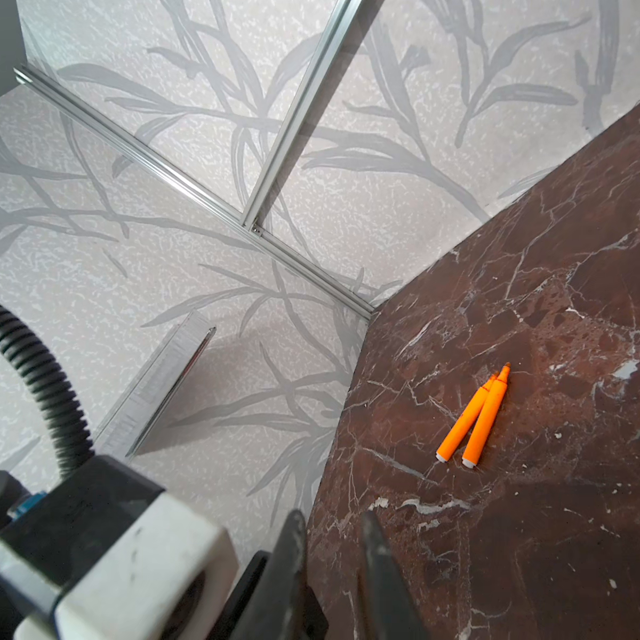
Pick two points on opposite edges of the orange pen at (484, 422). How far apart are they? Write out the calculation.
True span ≈ 12.2 cm
Opposite edges: (467, 466), (508, 363)
Span in the image = √((508 − 467)² + (466 − 363)²) = 111 px
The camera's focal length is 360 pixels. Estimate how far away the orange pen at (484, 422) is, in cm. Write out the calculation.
Depth = focal length × true span / span in the image = 360 × 12.2 / 111 = 39.6 cm
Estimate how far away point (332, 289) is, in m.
0.97
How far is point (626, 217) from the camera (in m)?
0.40
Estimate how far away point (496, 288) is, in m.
0.54
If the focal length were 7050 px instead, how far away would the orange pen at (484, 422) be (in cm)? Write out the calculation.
Depth = focal length × true span / span in the image = 7050 × 12.2 / 111 = 774.9 cm
